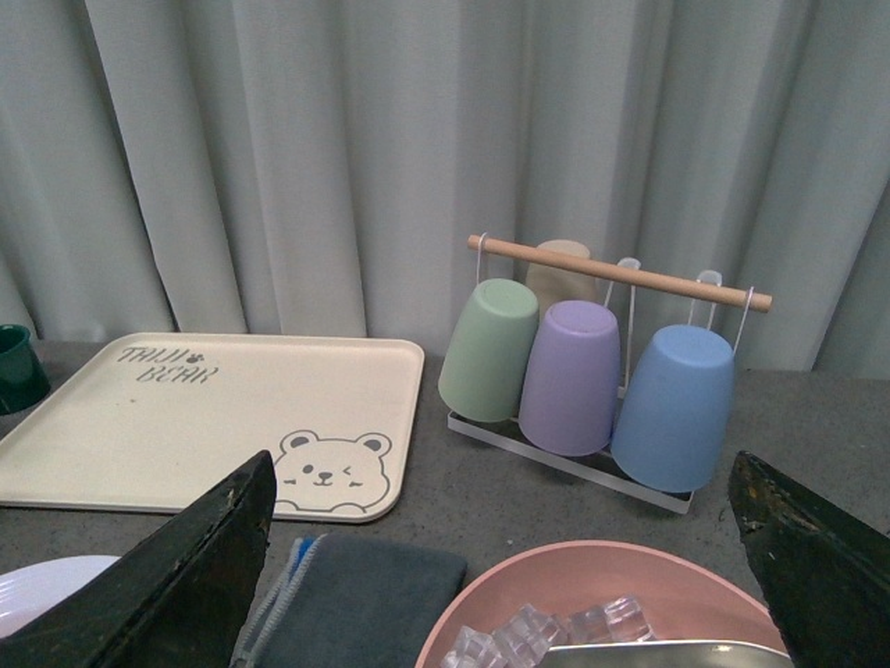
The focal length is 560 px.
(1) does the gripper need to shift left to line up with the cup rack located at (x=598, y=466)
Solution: No.
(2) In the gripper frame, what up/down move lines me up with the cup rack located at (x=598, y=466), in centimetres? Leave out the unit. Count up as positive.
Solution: -26.4
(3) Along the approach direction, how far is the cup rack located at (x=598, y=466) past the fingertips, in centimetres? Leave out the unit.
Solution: 28.4
